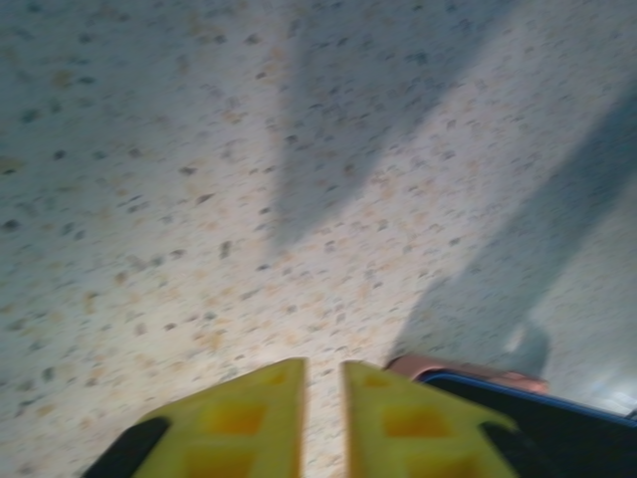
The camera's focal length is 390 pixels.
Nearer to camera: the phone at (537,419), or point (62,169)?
Point (62,169).
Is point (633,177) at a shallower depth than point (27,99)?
No.
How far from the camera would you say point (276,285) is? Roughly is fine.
11cm.
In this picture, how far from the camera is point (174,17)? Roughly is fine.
9cm.
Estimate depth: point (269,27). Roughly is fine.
10cm.
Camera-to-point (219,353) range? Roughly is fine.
10cm.
